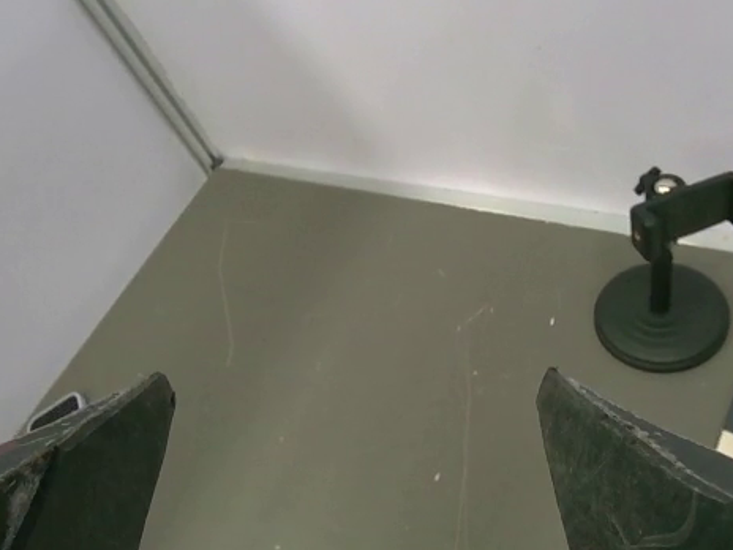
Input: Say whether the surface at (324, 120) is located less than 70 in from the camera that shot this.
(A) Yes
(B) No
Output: (A) Yes
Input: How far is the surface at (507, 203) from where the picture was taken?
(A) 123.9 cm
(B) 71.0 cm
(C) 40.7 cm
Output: (B) 71.0 cm
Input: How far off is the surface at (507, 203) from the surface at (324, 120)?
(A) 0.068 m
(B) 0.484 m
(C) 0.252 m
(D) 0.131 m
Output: (C) 0.252 m
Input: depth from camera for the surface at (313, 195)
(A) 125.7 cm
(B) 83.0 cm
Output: (B) 83.0 cm
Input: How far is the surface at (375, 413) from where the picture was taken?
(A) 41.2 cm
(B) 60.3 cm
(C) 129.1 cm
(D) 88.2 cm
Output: (B) 60.3 cm
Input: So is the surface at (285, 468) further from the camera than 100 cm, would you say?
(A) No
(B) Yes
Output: (A) No
